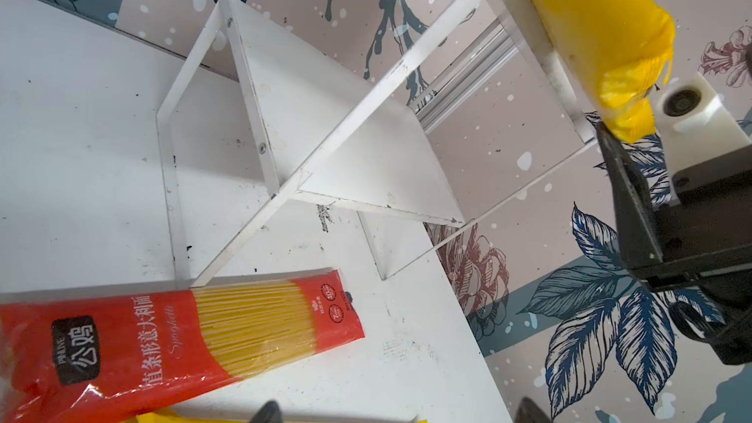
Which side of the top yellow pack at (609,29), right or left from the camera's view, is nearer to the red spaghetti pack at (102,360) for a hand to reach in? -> left
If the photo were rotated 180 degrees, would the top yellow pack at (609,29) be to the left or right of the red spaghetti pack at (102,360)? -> left
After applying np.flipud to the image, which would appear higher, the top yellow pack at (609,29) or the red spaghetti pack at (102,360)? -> the red spaghetti pack
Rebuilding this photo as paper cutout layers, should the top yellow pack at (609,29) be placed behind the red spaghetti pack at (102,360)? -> no
